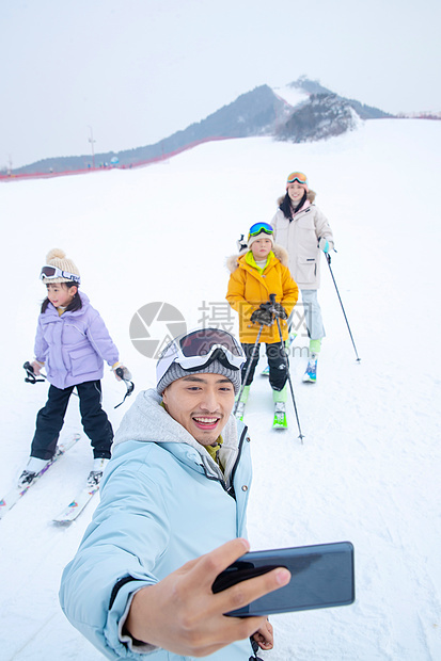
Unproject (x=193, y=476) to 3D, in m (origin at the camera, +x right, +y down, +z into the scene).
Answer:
(-0.09, 0.52, 1.42)

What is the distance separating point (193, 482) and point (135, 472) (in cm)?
22

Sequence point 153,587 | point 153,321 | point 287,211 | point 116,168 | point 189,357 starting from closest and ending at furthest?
point 153,587 < point 189,357 < point 287,211 < point 153,321 < point 116,168

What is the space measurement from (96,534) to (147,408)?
528 mm

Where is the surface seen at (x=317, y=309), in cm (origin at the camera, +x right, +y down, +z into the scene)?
(128, -28, 530)

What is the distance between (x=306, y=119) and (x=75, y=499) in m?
33.7

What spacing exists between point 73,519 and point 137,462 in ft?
7.15

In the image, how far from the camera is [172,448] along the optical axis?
1.42 metres

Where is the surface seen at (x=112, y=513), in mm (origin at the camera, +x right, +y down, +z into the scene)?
(-309, 524, 1146)

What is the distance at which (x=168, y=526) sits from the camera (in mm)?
1226

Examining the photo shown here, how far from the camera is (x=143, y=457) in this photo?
134 cm

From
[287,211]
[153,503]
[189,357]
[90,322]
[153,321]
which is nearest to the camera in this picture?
[153,503]

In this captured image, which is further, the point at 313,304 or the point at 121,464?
the point at 313,304

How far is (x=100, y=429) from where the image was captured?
3629mm

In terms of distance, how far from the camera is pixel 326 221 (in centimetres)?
526

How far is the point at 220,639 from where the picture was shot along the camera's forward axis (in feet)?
2.13

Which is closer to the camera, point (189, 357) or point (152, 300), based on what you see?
point (189, 357)

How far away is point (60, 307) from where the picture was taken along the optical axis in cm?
346

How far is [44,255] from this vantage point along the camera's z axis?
1046cm

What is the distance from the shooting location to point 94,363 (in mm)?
3590

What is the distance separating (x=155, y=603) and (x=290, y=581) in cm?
25

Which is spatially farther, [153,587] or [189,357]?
[189,357]

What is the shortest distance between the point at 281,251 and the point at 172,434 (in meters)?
3.24
